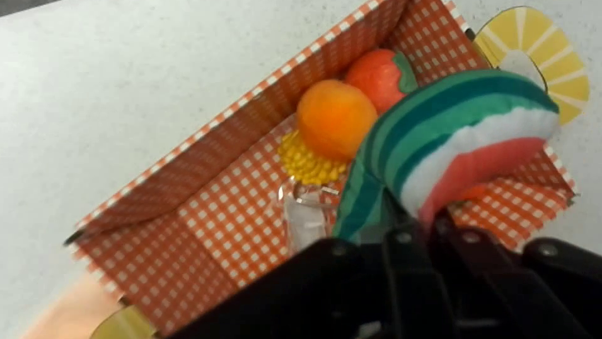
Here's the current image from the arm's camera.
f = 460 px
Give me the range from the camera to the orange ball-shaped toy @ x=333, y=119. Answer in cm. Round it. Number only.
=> 29
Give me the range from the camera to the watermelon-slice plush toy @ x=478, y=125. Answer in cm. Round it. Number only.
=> 13
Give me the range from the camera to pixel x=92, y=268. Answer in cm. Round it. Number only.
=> 26
